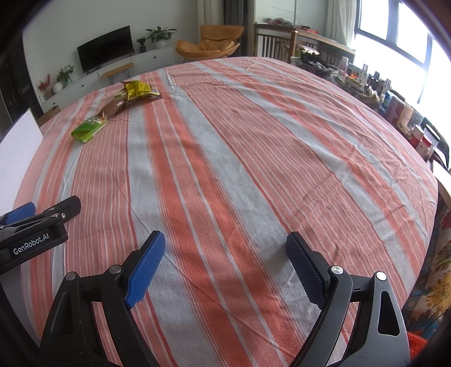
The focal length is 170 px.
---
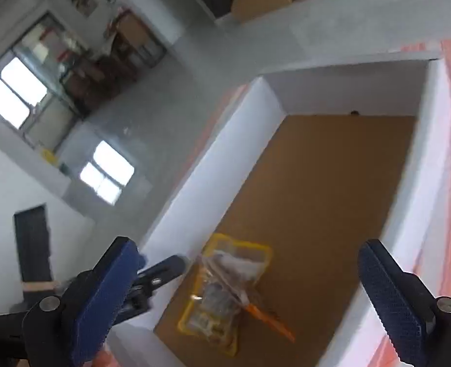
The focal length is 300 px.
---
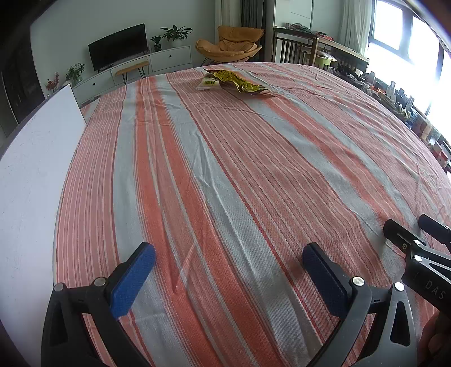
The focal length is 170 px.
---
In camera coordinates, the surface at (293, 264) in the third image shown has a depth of 0.11 m.
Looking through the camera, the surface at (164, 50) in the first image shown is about 1.86 m away.
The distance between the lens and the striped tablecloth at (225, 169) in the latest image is 0.16 m.
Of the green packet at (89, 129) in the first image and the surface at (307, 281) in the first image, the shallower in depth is the surface at (307, 281) in the first image.
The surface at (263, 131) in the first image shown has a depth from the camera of 0.19 m.
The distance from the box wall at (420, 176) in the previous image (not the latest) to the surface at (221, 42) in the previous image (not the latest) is 2.99 m.
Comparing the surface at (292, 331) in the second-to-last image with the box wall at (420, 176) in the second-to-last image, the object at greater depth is the surface at (292, 331) in the second-to-last image.
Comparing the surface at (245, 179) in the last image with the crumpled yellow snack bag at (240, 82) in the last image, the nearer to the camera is the surface at (245, 179) in the last image.
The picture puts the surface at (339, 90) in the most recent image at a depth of 0.33 m.
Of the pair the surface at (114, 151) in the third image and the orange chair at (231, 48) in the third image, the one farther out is the orange chair at (231, 48) in the third image.
